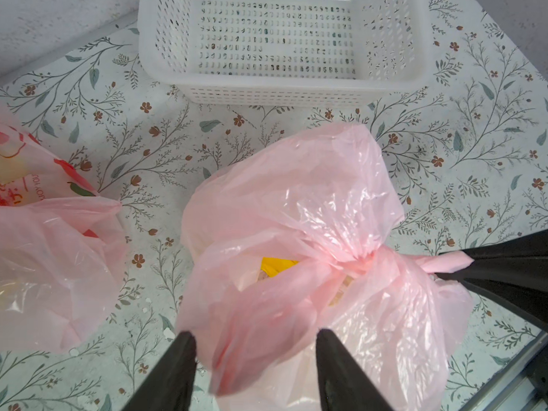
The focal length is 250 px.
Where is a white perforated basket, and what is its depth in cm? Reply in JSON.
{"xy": [291, 40], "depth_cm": 41.0}
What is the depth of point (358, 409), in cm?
6.0
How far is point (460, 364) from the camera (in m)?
0.334
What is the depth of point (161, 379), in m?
0.068
